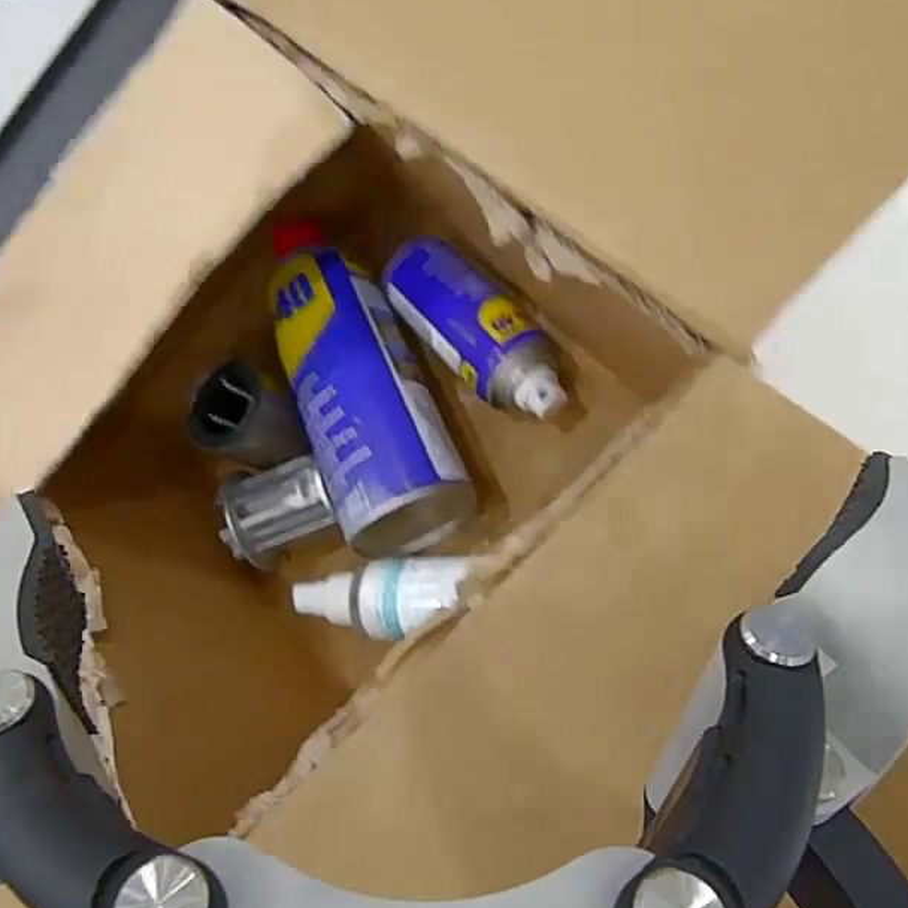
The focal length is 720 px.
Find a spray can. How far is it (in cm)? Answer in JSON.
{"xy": [445, 299], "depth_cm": 35.3}
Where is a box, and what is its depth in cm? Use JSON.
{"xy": [644, 69], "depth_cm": 20.3}
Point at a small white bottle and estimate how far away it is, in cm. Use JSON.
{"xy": [386, 599], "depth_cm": 33.1}
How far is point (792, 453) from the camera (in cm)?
16.9
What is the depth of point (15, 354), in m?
0.328
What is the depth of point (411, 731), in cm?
19.7
